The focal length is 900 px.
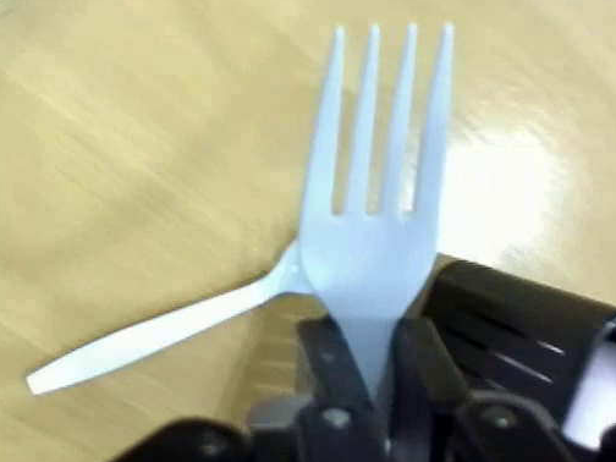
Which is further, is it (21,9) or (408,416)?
(21,9)

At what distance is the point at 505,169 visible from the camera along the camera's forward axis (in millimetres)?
409

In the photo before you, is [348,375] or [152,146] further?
[152,146]

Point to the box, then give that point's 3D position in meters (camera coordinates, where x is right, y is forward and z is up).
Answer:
[509, 318], at (0.073, 0.340, -0.033)

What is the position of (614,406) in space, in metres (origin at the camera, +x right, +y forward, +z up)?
(0.105, 0.323, -0.061)

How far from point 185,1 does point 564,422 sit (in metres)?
0.202

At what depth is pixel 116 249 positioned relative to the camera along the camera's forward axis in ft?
1.135

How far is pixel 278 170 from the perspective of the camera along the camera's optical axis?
36.8 centimetres

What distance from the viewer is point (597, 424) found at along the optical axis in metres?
0.319

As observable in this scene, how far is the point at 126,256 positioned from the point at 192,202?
3.4cm

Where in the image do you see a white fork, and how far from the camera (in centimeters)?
(369, 248), 17.1 centimeters

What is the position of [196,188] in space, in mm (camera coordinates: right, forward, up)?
(-45, 355, 17)

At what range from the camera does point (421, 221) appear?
0.175 m

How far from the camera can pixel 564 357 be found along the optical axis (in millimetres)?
307

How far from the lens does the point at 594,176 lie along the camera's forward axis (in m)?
0.426

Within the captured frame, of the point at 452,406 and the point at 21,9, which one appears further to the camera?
the point at 21,9

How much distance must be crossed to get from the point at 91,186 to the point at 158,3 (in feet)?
0.241

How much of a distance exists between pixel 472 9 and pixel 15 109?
0.193m

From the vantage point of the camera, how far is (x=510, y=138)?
40.7 cm
